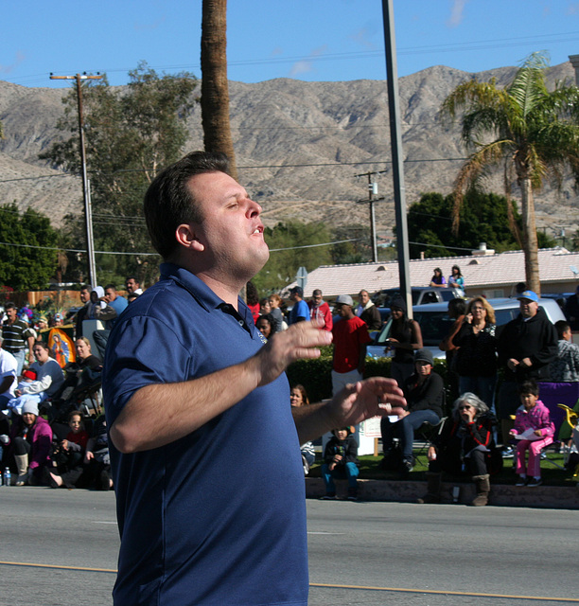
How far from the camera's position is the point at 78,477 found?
511 inches

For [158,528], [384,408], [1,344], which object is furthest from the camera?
[1,344]

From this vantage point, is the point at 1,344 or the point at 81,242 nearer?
the point at 1,344

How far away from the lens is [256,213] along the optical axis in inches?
102

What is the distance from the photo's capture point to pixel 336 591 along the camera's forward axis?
20.7 feet

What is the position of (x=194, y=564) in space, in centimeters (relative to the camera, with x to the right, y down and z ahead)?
(-24, 66, 215)

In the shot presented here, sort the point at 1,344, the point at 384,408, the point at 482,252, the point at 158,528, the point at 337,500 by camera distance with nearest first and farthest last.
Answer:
the point at 158,528 < the point at 384,408 < the point at 337,500 < the point at 1,344 < the point at 482,252

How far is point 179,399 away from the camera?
80.4 inches

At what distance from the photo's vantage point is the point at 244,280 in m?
2.59

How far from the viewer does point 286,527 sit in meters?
2.29

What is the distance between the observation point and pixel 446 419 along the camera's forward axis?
11320 mm

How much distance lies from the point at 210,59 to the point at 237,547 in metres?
13.9

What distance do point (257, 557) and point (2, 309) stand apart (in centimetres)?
2250

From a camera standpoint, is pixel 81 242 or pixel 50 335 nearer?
pixel 50 335

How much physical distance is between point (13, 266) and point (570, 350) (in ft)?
229

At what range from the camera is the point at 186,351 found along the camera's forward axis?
2203mm

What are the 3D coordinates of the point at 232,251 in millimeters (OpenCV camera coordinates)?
(-167, -151, 2490)

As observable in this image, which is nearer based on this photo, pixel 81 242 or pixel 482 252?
pixel 482 252

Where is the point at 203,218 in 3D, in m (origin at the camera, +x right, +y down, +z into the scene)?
(-0.25, -0.25, 2.48)

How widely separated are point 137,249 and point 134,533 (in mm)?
61225

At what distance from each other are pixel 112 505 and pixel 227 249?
30.6 feet

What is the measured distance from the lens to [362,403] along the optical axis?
2.78m

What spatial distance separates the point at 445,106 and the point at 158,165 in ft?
129
